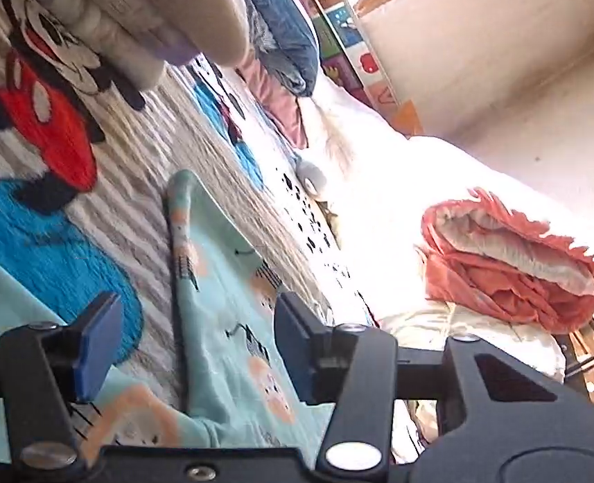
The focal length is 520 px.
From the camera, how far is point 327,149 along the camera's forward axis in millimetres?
1511

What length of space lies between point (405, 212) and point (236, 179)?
719 millimetres

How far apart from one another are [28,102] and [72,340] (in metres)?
0.207

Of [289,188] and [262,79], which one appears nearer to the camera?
[289,188]

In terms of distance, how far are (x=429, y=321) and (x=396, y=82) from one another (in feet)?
4.049

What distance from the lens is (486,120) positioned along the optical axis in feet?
7.201

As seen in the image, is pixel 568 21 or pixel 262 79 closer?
pixel 262 79

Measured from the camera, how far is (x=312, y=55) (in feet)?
4.506

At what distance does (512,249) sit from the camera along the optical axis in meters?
1.151

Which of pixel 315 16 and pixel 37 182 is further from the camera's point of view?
pixel 315 16

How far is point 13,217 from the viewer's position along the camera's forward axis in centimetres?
20.1

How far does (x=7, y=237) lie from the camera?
0.191m

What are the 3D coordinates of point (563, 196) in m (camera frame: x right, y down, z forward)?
(1.011, -0.139, 1.754)

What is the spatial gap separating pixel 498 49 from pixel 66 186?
7.040 feet

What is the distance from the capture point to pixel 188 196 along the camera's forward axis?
0.378 meters

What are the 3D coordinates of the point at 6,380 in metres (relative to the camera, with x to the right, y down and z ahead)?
(-0.048, 0.025, 0.075)

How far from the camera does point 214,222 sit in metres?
0.423

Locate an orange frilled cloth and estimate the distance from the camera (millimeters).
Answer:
[510, 264], 1144 millimeters
